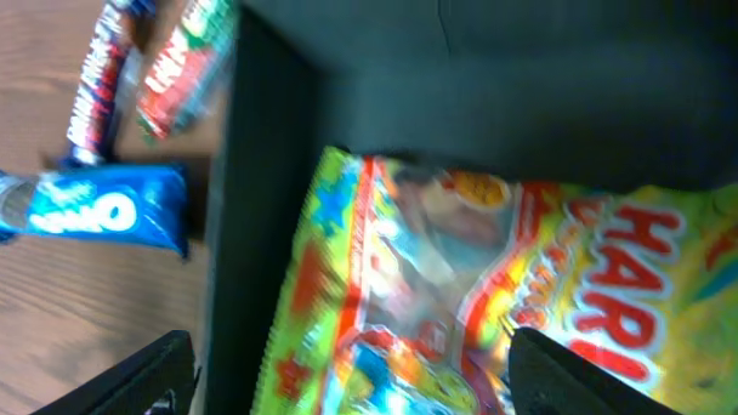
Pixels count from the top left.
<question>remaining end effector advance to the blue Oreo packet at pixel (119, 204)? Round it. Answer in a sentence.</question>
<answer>The fingertips would draw level with the blue Oreo packet at pixel (119, 204) after a forward move of 14 centimeters.</answer>
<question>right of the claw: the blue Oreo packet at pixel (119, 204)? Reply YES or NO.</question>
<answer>NO</answer>
